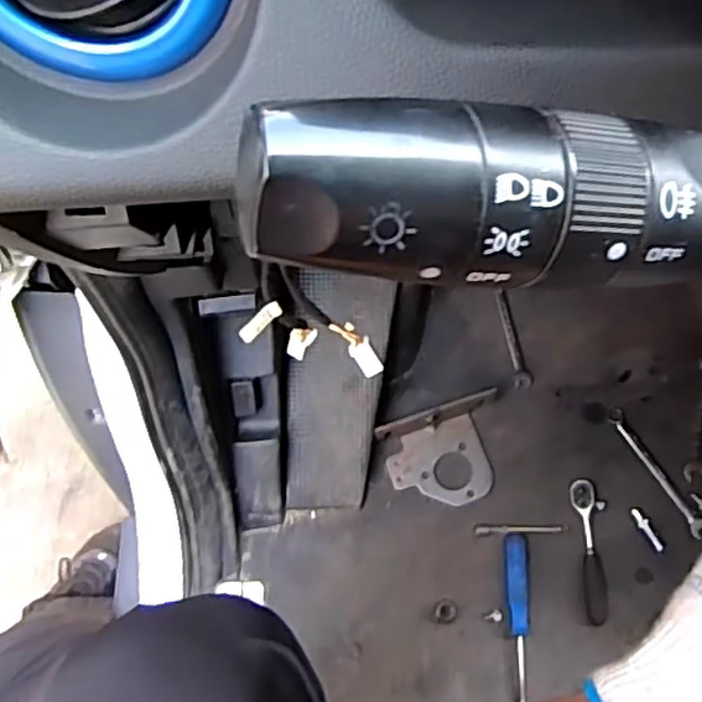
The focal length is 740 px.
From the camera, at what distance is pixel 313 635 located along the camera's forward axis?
0.755 meters

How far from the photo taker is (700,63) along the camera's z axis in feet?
0.679

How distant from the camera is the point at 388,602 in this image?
0.770m

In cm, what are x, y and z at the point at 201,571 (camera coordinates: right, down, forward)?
(-14.7, 22.7, 77.9)

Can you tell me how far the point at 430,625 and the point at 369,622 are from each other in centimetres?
6.3

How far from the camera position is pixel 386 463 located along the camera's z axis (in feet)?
2.710

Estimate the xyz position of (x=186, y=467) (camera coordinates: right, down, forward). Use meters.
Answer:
(-0.147, 0.108, 0.705)

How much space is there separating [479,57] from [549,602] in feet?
2.226

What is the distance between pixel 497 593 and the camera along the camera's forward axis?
76.3cm

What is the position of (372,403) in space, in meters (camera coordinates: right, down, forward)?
(0.028, 0.056, 0.785)

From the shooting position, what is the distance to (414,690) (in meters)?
0.738

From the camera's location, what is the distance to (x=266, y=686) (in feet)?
1.175

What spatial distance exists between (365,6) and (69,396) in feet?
1.983

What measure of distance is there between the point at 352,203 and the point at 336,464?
0.716 m

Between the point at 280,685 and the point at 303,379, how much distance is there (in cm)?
43.8

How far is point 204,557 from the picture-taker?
77.8 centimetres

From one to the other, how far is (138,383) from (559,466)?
1.547 feet

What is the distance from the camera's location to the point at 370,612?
766 millimetres
